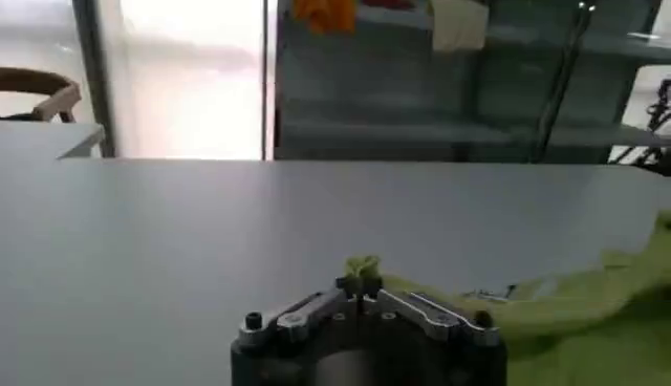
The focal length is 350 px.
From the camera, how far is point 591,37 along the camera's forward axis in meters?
1.287

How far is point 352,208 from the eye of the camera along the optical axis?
1.512ft

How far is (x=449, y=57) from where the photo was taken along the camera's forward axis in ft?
5.015

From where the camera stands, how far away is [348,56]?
1423mm

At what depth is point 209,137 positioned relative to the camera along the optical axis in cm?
163.8

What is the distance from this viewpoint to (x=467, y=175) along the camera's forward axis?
2.064ft

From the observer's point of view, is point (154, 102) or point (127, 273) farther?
point (154, 102)

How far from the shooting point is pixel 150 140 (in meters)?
1.600

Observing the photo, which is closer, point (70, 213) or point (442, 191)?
point (70, 213)

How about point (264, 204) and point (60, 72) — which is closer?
point (264, 204)

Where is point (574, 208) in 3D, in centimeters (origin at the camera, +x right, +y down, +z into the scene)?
(37.2, 1.7, 53.8)

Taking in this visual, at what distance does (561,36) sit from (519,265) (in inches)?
45.06

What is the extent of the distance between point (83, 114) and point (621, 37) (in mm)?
2587

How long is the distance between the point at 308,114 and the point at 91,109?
1008mm

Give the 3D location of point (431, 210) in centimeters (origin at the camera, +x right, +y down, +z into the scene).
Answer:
(13.1, 1.8, 47.8)

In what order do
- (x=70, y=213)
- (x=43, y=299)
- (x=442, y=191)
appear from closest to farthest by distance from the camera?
(x=43, y=299), (x=70, y=213), (x=442, y=191)

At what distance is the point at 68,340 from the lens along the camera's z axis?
23.2 cm

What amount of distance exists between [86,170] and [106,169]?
0.079 feet

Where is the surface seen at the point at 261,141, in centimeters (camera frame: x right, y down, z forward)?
(-36.4, -27.3, 168.0)

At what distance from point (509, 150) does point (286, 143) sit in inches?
36.55

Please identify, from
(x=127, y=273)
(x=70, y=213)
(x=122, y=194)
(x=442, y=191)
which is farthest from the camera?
(x=442, y=191)

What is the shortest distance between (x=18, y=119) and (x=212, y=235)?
3.794 ft

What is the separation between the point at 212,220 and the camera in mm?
394
